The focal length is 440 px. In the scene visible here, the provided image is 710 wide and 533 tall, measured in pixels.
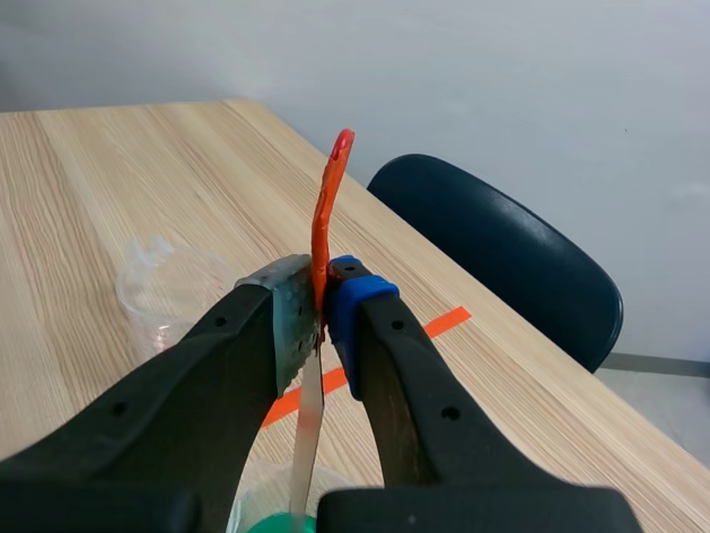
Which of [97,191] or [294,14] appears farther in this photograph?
[294,14]

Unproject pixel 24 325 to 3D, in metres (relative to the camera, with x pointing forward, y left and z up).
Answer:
(0.414, 0.309, -0.055)

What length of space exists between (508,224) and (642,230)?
0.777 metres

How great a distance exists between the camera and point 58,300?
1.452 ft

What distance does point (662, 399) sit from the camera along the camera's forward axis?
1536mm

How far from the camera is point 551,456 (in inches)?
16.50

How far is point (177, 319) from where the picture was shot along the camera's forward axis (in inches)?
17.82

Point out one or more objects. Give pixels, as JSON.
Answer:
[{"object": "handle", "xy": [331, 198]}, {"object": "green liquid", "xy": [272, 525]}, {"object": "blade", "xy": [309, 435]}]

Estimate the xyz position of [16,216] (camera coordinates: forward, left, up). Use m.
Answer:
(0.522, 0.400, 0.059)

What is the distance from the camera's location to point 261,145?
0.774m

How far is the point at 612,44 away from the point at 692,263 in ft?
2.471

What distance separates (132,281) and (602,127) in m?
0.994

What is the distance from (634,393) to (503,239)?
1.291 meters

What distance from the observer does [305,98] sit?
921mm

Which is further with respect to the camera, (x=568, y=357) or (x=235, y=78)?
(x=235, y=78)

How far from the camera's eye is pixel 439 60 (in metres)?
0.874

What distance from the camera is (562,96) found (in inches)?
36.42

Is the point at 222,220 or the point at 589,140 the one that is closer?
the point at 222,220
